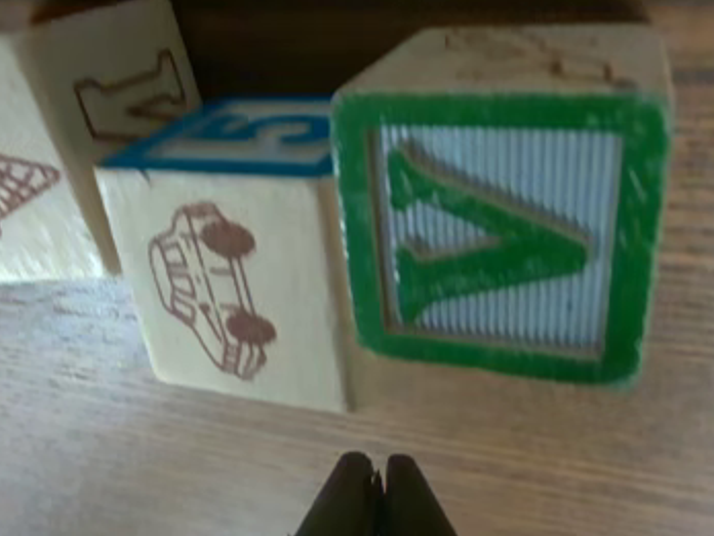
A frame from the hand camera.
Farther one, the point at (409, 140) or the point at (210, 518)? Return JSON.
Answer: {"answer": "point at (210, 518)"}
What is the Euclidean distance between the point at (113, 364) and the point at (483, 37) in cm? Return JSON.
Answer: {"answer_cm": 10.4}
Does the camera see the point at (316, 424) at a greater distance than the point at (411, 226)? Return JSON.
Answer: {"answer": true}
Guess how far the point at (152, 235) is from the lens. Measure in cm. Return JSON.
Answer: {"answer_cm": 7.7}
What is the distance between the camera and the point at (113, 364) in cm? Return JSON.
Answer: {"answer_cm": 14.1}
